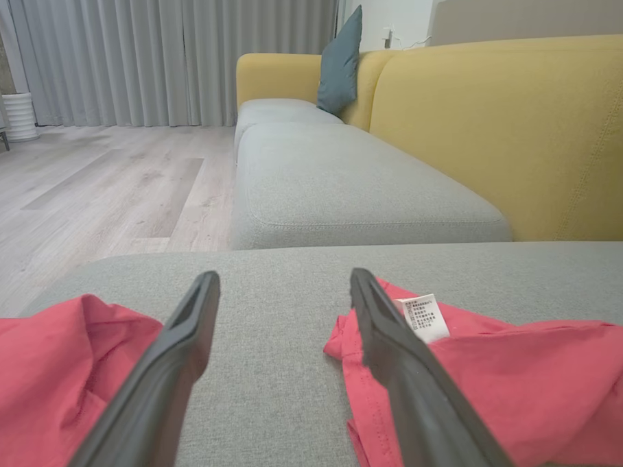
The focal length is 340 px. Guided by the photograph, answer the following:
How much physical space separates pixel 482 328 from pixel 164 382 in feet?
0.830

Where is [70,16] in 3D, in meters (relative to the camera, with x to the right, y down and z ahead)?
(-2.218, -2.014, 2.914)

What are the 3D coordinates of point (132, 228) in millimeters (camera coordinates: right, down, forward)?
(-714, -21, 1278)

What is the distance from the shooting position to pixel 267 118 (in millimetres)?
1645

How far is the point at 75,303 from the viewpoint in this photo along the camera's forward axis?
19.3cm

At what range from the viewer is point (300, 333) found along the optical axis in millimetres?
292

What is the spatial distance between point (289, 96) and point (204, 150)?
31.45 inches

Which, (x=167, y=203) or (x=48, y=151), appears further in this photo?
(x=48, y=151)

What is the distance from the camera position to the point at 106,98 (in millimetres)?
3247

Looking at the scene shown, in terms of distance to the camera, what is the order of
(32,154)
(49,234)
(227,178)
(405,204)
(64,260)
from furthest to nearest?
1. (32,154)
2. (227,178)
3. (49,234)
4. (64,260)
5. (405,204)

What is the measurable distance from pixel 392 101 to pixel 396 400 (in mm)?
1462

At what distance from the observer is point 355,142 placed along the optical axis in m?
1.162

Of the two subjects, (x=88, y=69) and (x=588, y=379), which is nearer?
(x=588, y=379)

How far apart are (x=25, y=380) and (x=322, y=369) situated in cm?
19.6

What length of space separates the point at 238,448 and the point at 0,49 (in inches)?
141.09

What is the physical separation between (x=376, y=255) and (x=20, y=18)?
4.171 meters

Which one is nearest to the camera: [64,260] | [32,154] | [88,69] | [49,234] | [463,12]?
[64,260]

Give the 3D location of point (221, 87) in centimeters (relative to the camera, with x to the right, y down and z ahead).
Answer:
(-92.4, -149.6, 342.2)

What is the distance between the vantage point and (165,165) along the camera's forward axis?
6.902ft

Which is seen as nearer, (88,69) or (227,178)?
(227,178)

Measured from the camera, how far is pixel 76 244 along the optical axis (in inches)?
44.48

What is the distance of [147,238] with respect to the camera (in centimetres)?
120.4

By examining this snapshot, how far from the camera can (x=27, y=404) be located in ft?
0.549
